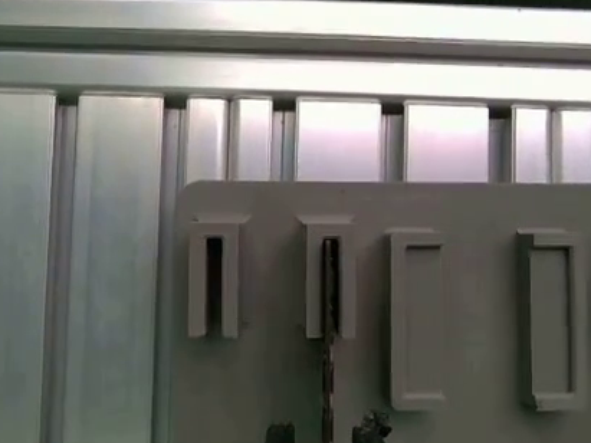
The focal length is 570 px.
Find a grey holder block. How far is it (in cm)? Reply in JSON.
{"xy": [552, 253], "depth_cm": 19.0}
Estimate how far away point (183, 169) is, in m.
0.20
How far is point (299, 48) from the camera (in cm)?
20.8
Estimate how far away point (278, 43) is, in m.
0.21
